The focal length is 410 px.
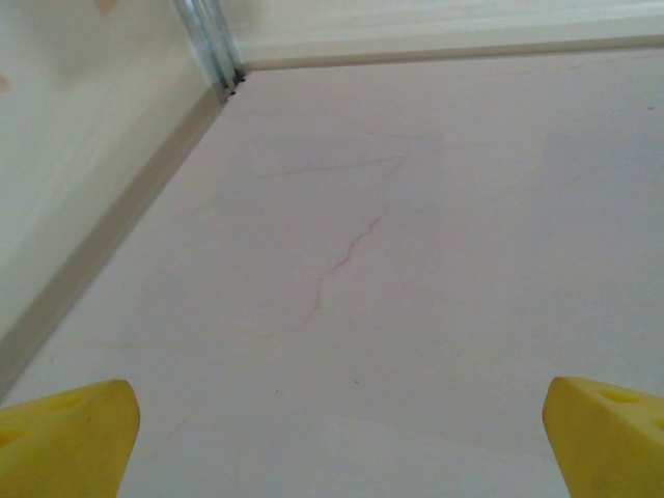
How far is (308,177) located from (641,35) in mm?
342

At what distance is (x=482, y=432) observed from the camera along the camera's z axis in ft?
0.626

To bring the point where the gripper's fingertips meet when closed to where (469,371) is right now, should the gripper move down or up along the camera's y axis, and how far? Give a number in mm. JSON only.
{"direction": "down", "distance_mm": 29}

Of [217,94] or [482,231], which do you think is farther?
[217,94]

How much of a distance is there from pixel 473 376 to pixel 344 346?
7.1 centimetres

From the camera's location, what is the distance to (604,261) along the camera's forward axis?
23.3cm

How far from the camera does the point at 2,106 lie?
0.298 meters

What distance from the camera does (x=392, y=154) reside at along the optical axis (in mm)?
333

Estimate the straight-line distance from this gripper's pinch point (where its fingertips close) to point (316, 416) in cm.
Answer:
13.0

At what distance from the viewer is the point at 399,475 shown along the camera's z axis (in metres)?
0.187

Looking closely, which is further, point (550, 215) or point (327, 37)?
point (327, 37)

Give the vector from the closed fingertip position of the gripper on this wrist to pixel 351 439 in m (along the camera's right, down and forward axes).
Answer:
(0.008, 0.060, 0.107)

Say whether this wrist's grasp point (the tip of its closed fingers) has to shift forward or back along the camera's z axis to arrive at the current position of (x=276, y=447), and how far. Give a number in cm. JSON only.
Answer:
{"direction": "forward", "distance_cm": 11.2}

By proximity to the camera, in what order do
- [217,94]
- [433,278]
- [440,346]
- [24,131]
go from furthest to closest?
[217,94] → [24,131] → [433,278] → [440,346]

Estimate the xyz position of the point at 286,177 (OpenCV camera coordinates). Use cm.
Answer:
(-3.8, -5.9, 34.2)

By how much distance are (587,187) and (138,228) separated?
1.120ft

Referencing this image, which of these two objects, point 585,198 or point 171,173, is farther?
point 171,173

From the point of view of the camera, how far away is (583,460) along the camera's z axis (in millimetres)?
79

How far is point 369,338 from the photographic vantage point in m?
0.233

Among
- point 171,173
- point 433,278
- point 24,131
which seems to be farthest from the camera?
point 171,173

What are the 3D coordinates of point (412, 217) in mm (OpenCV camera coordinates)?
(56, -22, 285)

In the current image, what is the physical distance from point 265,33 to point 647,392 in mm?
494

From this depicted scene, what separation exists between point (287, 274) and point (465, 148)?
17.1 cm

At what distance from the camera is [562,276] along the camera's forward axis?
233 millimetres

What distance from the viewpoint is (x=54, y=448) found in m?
0.070

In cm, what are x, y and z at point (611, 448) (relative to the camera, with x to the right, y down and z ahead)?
(4.9, 3.5, 7.1)
